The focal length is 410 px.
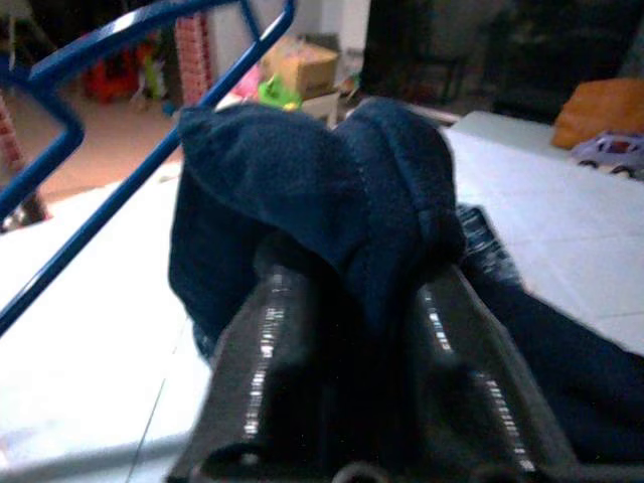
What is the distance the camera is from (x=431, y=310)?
0.060 meters

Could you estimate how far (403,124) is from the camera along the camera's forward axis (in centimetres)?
7.5

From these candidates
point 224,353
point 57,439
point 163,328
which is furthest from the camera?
point 163,328

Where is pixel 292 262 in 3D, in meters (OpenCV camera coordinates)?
(-0.005, 0.004, 0.069)

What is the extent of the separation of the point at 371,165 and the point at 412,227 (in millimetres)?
15

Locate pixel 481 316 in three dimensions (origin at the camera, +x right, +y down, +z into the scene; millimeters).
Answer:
(23, 12, 60)

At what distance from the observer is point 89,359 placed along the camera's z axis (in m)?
0.286

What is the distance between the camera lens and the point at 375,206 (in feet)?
0.226

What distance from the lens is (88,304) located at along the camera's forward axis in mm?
329

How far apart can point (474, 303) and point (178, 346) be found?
281 mm

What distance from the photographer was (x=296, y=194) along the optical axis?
0.068 m

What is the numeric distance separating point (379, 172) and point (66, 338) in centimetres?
31.2

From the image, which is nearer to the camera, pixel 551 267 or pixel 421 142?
pixel 421 142

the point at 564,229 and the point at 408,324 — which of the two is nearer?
the point at 408,324

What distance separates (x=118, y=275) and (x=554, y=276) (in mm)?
415

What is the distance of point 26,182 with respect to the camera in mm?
194

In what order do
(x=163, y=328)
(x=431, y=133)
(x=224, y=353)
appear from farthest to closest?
(x=163, y=328)
(x=431, y=133)
(x=224, y=353)

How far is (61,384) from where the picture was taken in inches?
10.55

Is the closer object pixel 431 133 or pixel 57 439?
pixel 431 133

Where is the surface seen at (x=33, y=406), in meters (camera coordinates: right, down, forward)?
(-0.179, 0.105, 0.254)

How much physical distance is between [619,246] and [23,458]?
1.869ft

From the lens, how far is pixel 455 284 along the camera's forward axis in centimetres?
6.4

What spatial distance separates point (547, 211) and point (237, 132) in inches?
21.31
